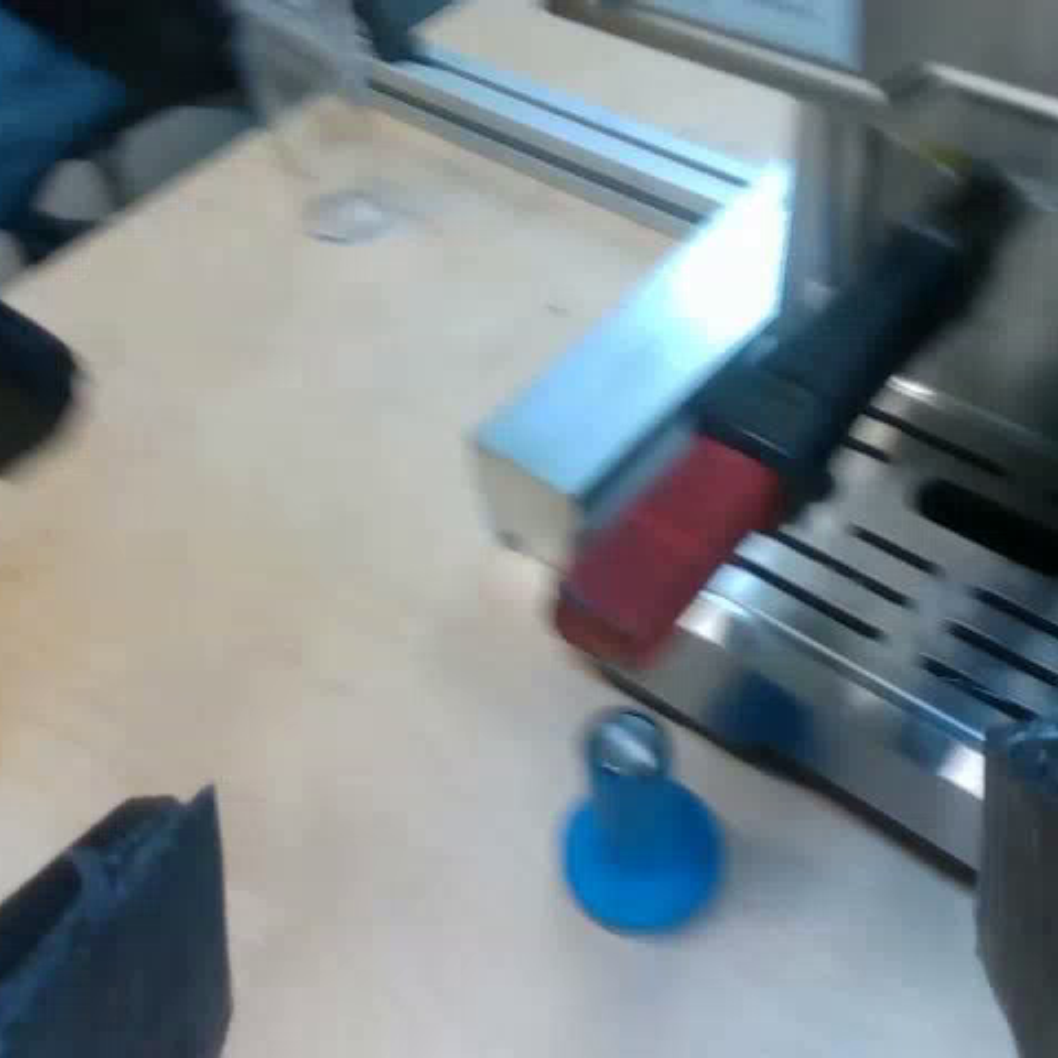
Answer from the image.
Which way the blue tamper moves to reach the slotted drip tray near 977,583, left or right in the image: right.
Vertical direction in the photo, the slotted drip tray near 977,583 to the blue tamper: down.
